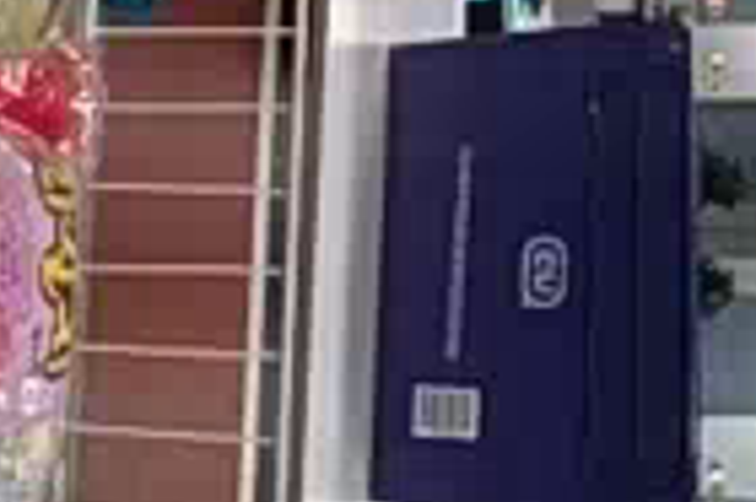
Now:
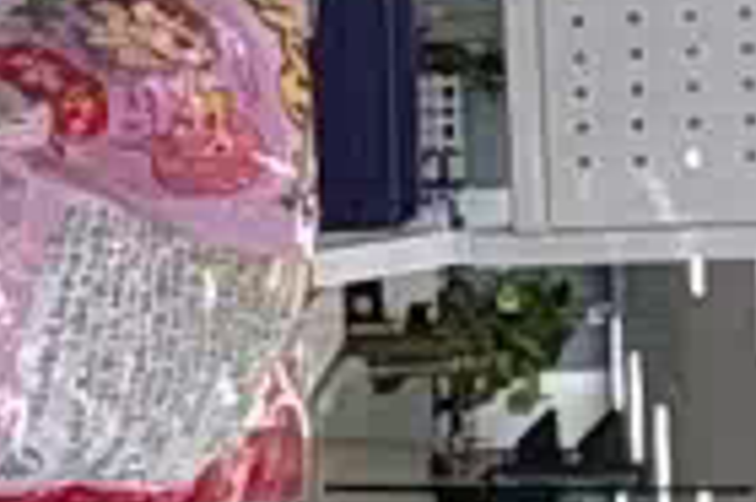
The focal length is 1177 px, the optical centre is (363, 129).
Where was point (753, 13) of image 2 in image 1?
out of view
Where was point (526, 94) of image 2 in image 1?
out of view
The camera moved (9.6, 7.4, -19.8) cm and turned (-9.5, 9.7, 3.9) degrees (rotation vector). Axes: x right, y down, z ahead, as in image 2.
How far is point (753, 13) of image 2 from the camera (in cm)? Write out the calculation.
Match in image 1: out of view, so can't triangulate
Depth by eye: about 53.0 cm
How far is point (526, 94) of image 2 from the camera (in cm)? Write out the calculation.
Match in image 1: out of view, so can't triangulate
Depth by eye: about 53.8 cm
